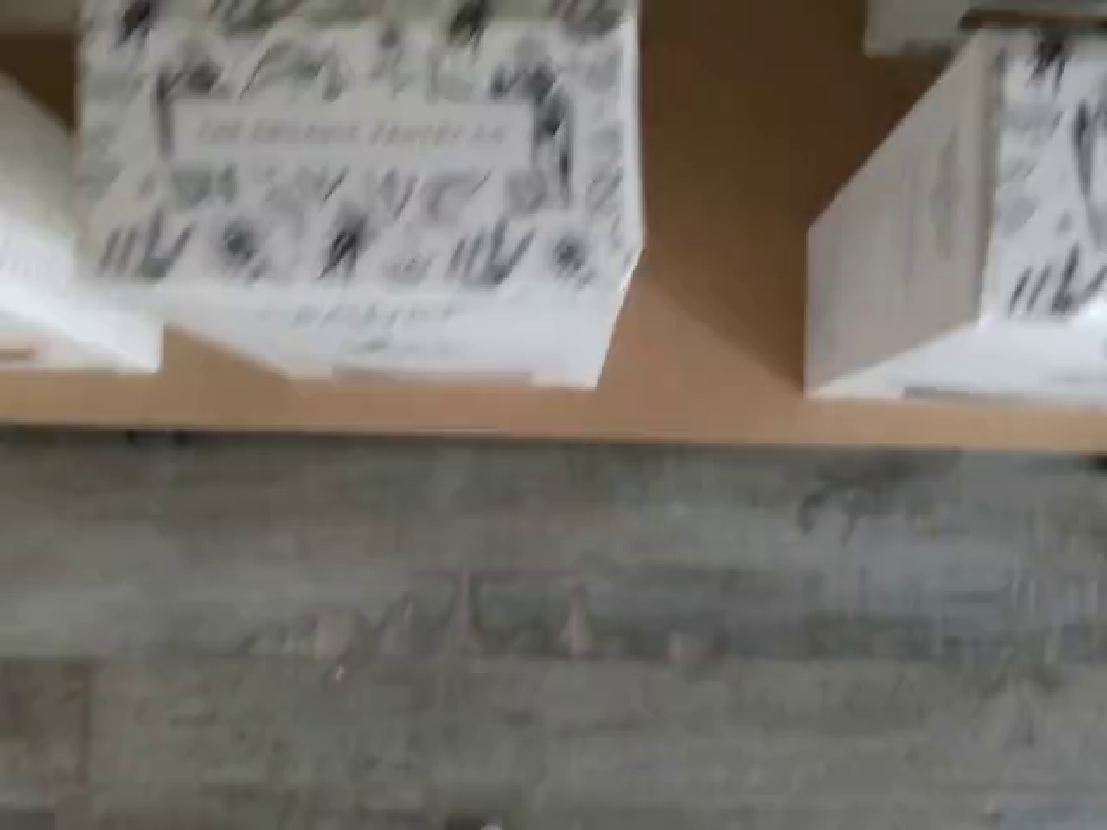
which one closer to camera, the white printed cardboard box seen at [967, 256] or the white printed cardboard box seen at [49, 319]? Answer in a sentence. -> The white printed cardboard box seen at [967, 256] is closer to the camera.
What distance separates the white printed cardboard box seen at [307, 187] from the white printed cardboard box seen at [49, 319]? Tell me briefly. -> ~13.7 cm
